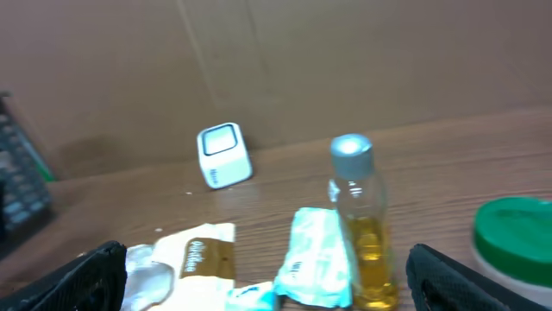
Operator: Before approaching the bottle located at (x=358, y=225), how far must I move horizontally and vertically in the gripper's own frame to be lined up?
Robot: right 6.5 centimeters, then down 6.8 centimeters
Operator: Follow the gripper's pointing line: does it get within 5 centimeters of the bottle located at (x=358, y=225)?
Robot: no
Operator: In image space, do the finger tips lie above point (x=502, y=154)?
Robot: no
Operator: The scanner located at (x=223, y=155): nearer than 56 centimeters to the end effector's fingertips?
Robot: yes
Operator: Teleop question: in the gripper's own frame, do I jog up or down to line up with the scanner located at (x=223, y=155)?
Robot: down
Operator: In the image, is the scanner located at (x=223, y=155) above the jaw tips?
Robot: yes
